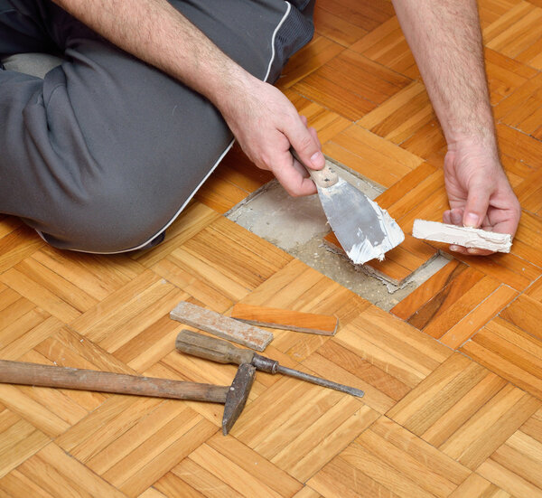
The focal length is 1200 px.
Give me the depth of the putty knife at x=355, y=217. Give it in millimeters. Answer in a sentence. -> Seen from the camera, the putty knife at x=355, y=217 lies at a depth of 1400 mm.
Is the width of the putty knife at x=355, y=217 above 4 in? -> no
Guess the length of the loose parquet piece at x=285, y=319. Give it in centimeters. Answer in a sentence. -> In real life, the loose parquet piece at x=285, y=319 is about 12.0 cm long.
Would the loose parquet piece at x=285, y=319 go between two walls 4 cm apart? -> yes
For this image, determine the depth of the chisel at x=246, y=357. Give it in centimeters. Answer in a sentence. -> The distance from the camera to the chisel at x=246, y=357 is 130.4 cm.
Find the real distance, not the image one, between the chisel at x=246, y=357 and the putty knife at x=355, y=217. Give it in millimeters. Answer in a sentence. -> In the real scene, the chisel at x=246, y=357 and the putty knife at x=355, y=217 are separated by 221 mm, point to point.
